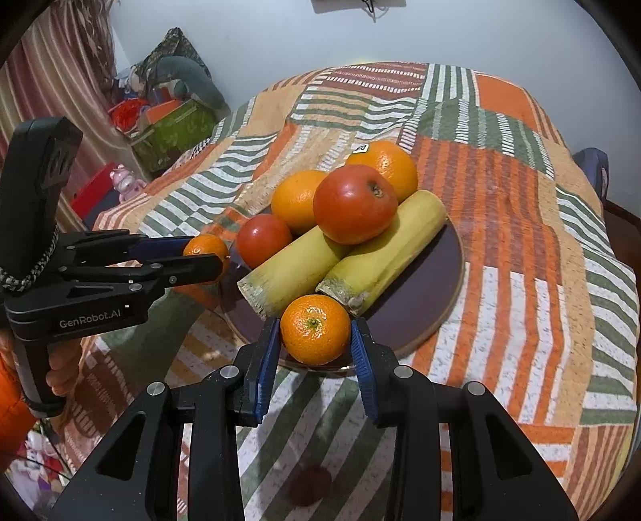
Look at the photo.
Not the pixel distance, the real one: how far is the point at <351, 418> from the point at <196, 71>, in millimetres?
1650 mm
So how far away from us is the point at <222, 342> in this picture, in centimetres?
17.6 cm
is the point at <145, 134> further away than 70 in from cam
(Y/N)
N
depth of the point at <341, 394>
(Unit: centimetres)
13.2 cm
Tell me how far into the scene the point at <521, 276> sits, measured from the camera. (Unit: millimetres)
136 mm
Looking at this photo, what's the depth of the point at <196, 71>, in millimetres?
988 mm
